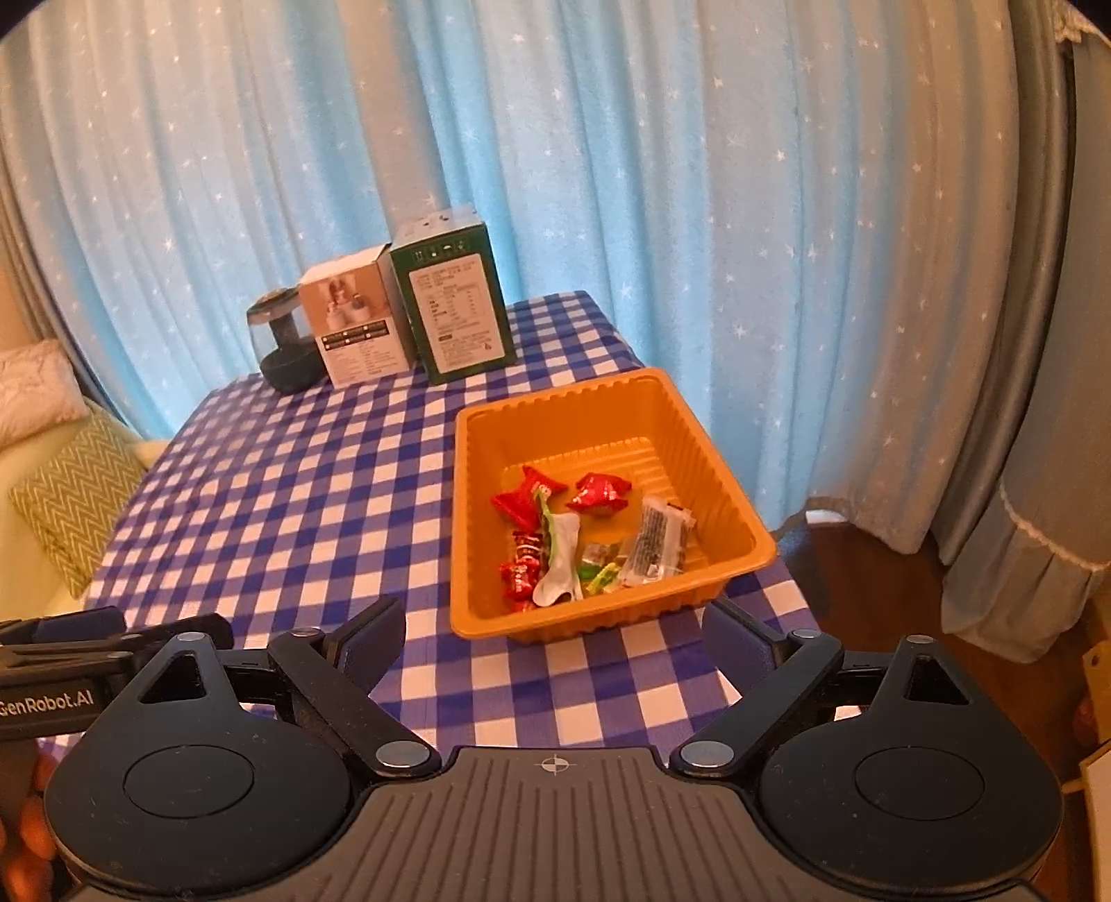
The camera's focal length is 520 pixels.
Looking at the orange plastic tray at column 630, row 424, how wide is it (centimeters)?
Approximately 21.5 cm
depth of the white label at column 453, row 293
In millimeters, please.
Approximately 634 mm
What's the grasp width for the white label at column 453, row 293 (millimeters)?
Approximately 95 mm
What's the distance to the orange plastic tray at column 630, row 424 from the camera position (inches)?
Approximately 20.9 in
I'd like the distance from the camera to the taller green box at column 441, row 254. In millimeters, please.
Approximately 599 mm
